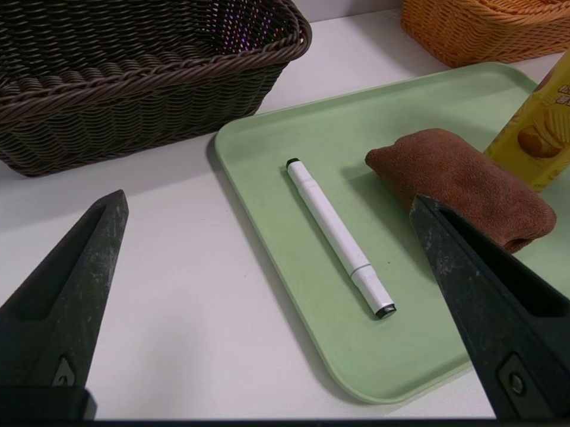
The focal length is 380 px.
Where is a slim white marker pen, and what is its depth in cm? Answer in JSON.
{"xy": [361, 271], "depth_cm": 27.4}
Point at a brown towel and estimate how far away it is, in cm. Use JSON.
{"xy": [432, 166], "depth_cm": 28.8}
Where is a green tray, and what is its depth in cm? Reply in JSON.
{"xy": [390, 356], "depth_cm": 25.3}
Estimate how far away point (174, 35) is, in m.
0.43
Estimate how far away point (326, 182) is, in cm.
34.1
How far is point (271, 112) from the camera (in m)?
0.38
